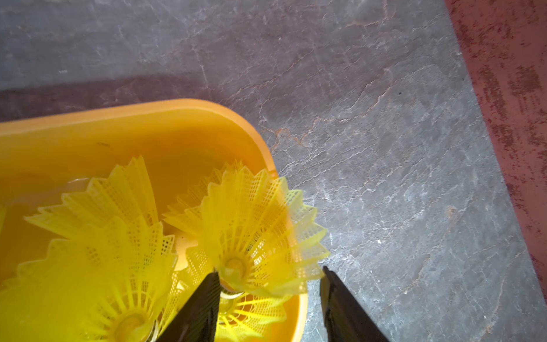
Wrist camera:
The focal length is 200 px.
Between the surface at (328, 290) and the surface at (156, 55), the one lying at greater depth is the surface at (156, 55).
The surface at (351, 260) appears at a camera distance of 21 cm.
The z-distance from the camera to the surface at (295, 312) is 12 cm.
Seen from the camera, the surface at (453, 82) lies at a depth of 31 cm.
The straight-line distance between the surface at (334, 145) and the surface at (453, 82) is 25 cm.
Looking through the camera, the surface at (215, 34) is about 20 cm away.
